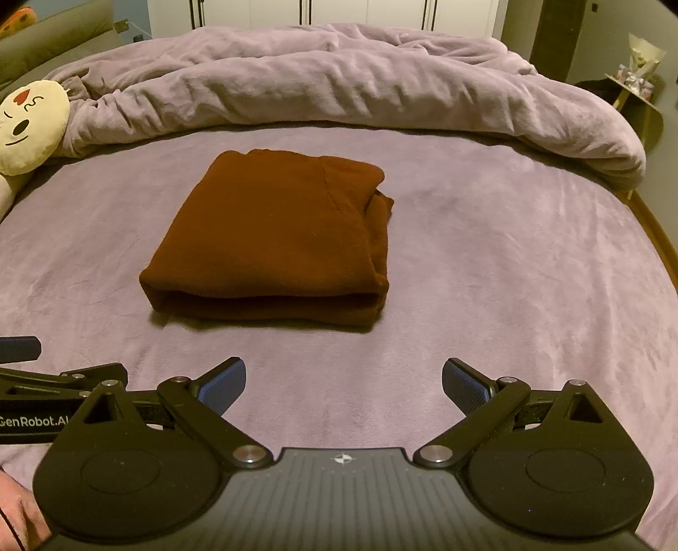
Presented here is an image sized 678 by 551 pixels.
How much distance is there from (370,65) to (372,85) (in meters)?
0.053

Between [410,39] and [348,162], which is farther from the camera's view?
[410,39]

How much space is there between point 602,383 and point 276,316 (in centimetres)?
32.8

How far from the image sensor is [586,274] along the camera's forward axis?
32.0 cm

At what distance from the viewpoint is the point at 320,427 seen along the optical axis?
217 millimetres

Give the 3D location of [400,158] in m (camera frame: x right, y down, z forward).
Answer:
(0.088, -0.199, 0.461)

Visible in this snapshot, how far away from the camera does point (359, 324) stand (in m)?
0.273

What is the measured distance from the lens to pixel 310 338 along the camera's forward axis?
0.872 feet

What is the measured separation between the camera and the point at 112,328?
0.865 ft

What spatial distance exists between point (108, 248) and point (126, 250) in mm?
36

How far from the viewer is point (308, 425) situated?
0.717 ft

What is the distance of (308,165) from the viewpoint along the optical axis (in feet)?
1.128

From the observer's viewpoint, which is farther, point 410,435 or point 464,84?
point 464,84

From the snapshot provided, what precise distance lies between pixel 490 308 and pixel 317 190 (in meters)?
0.207

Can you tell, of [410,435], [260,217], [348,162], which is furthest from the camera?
[348,162]

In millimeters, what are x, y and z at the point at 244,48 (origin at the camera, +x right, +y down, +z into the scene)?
(-249, -597, 601)

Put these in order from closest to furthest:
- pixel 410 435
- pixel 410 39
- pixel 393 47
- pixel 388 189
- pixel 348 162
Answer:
pixel 410 435 → pixel 348 162 → pixel 388 189 → pixel 393 47 → pixel 410 39

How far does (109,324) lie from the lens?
267 millimetres

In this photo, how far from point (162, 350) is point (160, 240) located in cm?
16.1

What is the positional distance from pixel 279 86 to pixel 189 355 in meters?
0.471

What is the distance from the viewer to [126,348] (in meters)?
0.252

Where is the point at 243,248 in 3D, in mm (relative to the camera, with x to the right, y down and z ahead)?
(-83, -32, 254)

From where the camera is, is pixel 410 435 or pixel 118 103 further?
pixel 118 103
